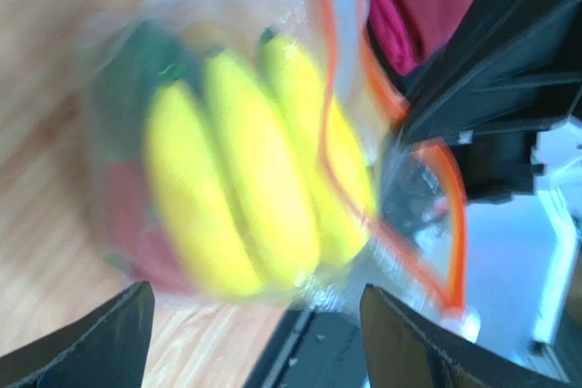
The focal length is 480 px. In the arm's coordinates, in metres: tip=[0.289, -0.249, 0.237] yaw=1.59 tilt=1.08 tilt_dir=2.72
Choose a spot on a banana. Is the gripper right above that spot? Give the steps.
Banana: at (342, 234)
Going straight down, the gripper lands at: (55, 274)
Error right in the picture: about 0.058 m
Error up in the picture: about 0.023 m
Picture right, in the arm's axes = (cos(yaw), sin(yaw)) = (cos(1.59), sin(1.59)) = (-0.019, 1.000)
Picture up, in the arm's axes = (-sin(yaw), cos(yaw)) = (-1.000, -0.019)
Move = error right * picture right + error up * picture up = 0.058 * (-0.019, 1.000) + 0.023 * (-1.000, -0.019) = (-0.024, 0.058) m
New position = tip + move = (0.289, -0.249) + (-0.024, 0.058) = (0.265, -0.191) m
Length of the move = sqrt((-0.024)^2 + 0.058^2) = 0.063 m
Lined up (within 0.02 m)? 0.063 >= 0.02, so no
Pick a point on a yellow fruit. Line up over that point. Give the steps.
Yellow fruit: at (180, 146)
Going straight down, the gripper lands at: (55, 274)
Error right in the picture: about 0.005 m
Error up in the picture: about 0.060 m
Picture right, in the arm's axes = (cos(yaw), sin(yaw)) = (cos(1.59), sin(1.59)) = (-0.019, 1.000)
Picture up, in the arm's axes = (-sin(yaw), cos(yaw)) = (-1.000, -0.019)
Move = error right * picture right + error up * picture up = 0.005 * (-0.019, 1.000) + 0.060 * (-1.000, -0.019) = (-0.060, 0.004) m
New position = tip + move = (0.289, -0.249) + (-0.060, 0.004) = (0.229, -0.245) m
Length of the move = sqrt((-0.060)^2 + 0.004^2) = 0.060 m
Lined up already (within 0.02 m)? 0.060 >= 0.02, so no
